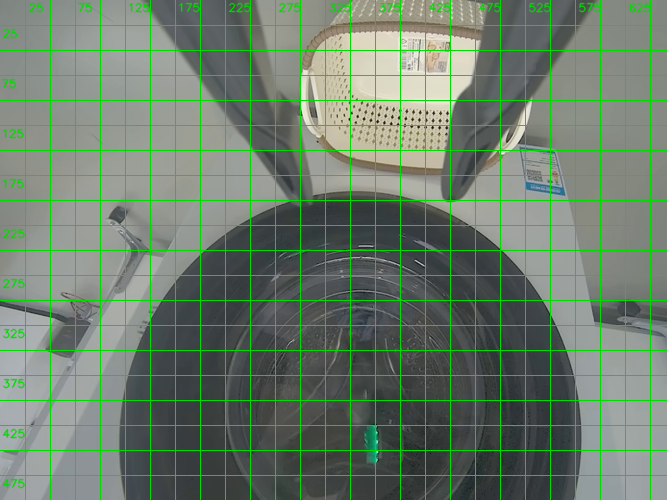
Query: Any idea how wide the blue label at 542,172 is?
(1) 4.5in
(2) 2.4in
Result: (2)
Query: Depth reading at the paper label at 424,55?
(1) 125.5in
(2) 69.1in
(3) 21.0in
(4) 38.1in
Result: (3)
